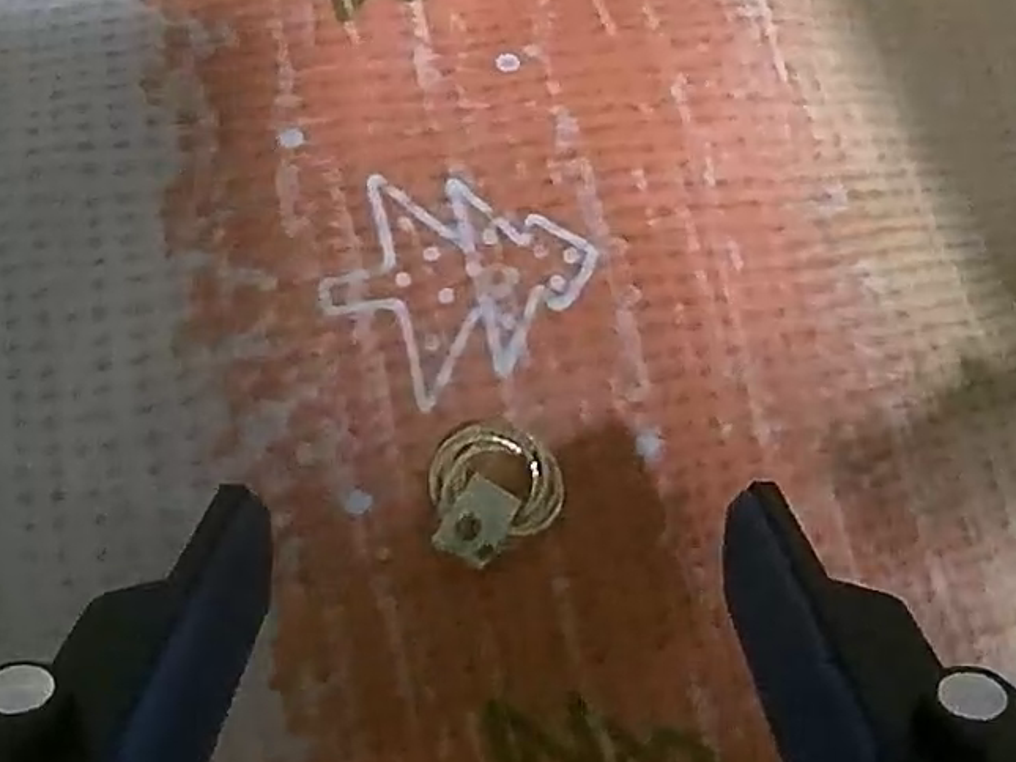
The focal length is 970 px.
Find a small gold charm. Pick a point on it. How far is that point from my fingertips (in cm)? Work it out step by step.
Where the fingertips would meet: pixel (498, 523), depth ≈ 13.1 cm
Small gold charm: pixel (478, 469), depth ≈ 14.0 cm
Forward = object depth - fingertip depth = 14.0 - 13.1 = 0.9 cm
Right of the fingertips ≈ -0.3 cm
Down from the fingertips ≈ -0.6 cm
Straight-line distance = √(forward² + right² + down²) = √(0.9² + (-0.3)² + (-0.6)²) = 1.1 cm
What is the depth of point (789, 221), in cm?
16.7
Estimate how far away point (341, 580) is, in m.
0.13
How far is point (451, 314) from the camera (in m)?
0.15
